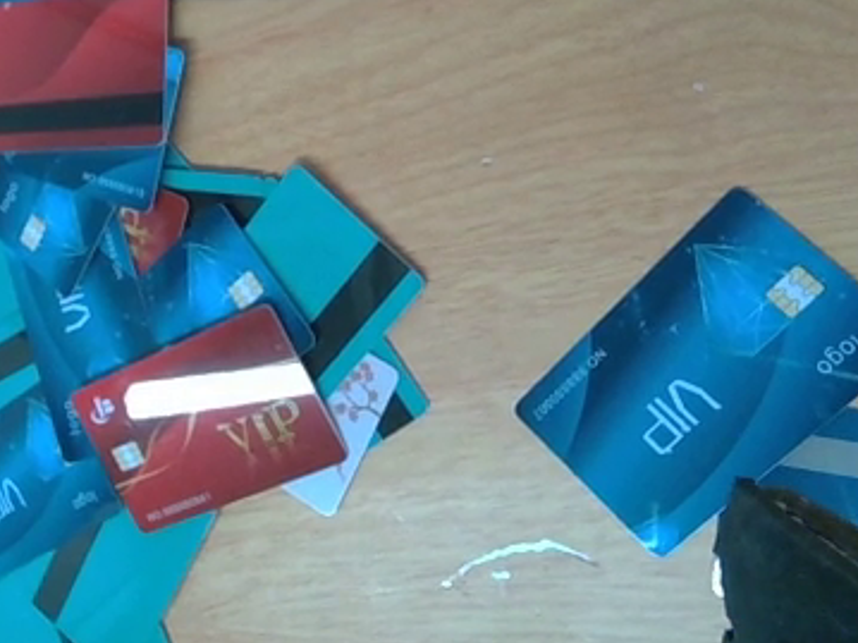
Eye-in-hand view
From the camera's view, which way should the red VIP card @ (218, 417) not be slid if it is meant to get closer to the blue card @ (744, 340) sideways: left or right?

Left

A guess about which side of the red VIP card @ (218, 417) the blue card @ (744, 340) is on turned out correct. Which side was guessed, right or left?

Right

